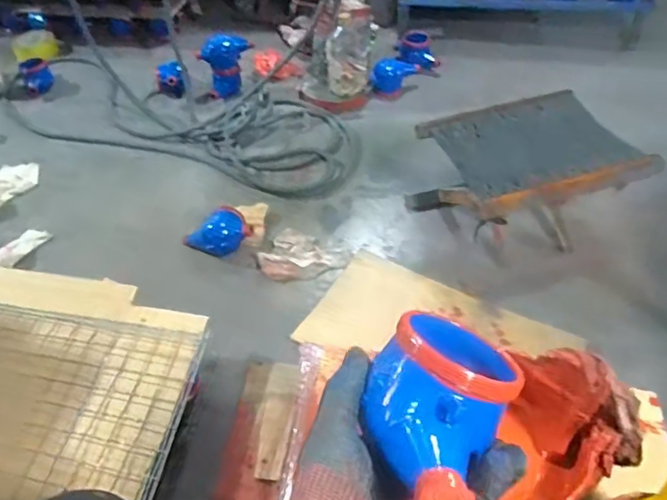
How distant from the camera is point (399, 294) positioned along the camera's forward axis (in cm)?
108.3

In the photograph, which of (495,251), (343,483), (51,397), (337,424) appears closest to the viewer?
(343,483)

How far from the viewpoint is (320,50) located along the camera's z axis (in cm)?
144.3

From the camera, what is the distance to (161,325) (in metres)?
0.889

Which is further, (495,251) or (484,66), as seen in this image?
(484,66)

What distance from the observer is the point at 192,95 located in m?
1.511

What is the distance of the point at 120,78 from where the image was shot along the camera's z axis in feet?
5.108

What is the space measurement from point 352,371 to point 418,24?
166.4 cm

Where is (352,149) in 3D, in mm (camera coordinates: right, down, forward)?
(44, -255, 1392)

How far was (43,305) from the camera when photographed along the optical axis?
3.010 feet

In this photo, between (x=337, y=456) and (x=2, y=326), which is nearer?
(x=337, y=456)

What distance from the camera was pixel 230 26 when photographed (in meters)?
1.804

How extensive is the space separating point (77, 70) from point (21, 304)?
93.5 cm

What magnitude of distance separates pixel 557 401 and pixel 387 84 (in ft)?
3.794

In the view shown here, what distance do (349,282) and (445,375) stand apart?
75.3 cm

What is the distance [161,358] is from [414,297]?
1.634ft

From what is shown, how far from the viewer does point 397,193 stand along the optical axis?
1260 millimetres

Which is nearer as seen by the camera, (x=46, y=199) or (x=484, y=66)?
(x=46, y=199)

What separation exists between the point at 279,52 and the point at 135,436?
1.261 meters

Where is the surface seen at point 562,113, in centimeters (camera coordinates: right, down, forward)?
(44.7, -27.0, 112.1)

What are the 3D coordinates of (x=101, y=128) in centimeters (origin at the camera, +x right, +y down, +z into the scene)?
(-64.2, -33.7, 144.6)

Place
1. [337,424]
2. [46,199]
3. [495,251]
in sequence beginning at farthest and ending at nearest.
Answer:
[46,199] > [495,251] > [337,424]

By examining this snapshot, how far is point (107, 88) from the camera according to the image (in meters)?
1.550
